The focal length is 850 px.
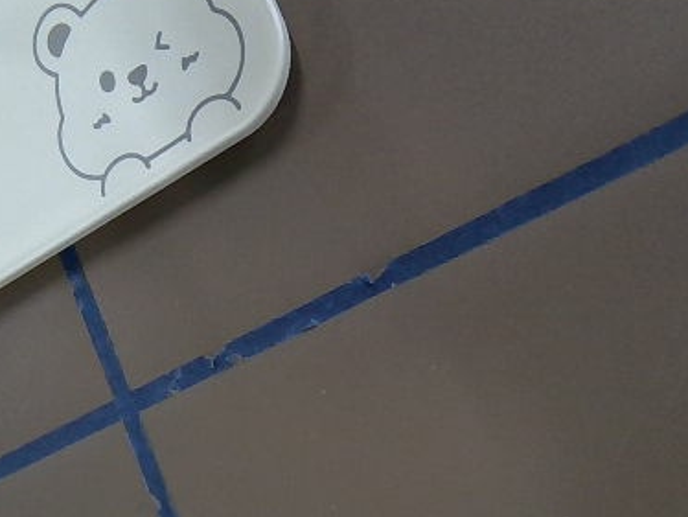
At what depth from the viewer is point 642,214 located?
28.7 centimetres

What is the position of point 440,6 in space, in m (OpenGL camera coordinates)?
(0.035, 0.092, -0.318)

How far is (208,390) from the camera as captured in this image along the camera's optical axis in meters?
0.356

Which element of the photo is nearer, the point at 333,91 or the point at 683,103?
the point at 683,103

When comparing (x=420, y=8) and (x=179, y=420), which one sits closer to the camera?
(x=420, y=8)

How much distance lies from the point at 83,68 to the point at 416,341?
19.4 cm

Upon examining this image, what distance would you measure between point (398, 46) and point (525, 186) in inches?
2.84

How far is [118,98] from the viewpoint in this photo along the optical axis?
1.231 feet

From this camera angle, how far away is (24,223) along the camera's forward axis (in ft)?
1.299

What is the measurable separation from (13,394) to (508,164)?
25.5 cm

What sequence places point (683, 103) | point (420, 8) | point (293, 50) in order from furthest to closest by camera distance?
point (293, 50) > point (420, 8) > point (683, 103)

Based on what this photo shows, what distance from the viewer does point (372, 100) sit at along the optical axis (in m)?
0.328

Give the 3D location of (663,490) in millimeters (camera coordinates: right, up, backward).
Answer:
(107, -78, -281)

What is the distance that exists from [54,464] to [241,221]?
0.492 feet

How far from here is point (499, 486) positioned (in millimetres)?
304

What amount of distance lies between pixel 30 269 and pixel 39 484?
3.99 inches

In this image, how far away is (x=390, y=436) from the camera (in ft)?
1.056

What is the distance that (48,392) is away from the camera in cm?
39.1

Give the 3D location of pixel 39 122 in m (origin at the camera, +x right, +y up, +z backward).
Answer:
(-0.139, 0.062, -0.394)

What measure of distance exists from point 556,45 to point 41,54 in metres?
0.232

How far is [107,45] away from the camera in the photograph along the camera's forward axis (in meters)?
0.379

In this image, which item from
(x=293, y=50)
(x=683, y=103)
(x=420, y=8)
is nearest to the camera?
(x=683, y=103)

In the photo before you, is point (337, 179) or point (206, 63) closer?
point (337, 179)
